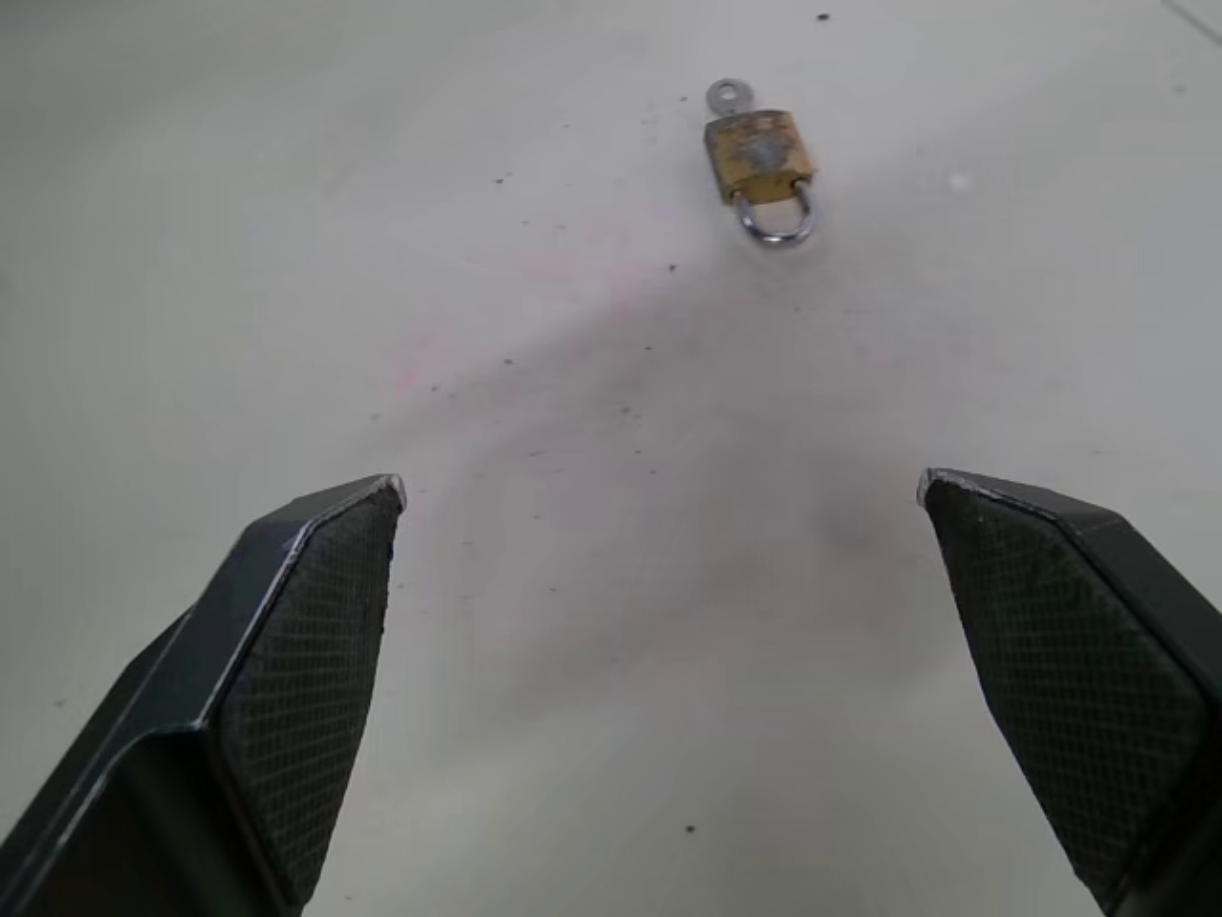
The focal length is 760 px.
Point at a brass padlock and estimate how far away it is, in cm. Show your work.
Position in the image: (757, 151)
Edge pixels: (717, 176), (804, 147)
Size in the image = sqrt((804 - 717)^2 + (176 - 147)^2) = 92 px
Physical size: about 2.4 cm
Depth = focal length * physical size / size in the image = 760 * 2.4 / 92 = 19.8 cm
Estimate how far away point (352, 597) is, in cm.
8.2
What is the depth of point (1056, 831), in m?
0.073
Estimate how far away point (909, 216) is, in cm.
18.5
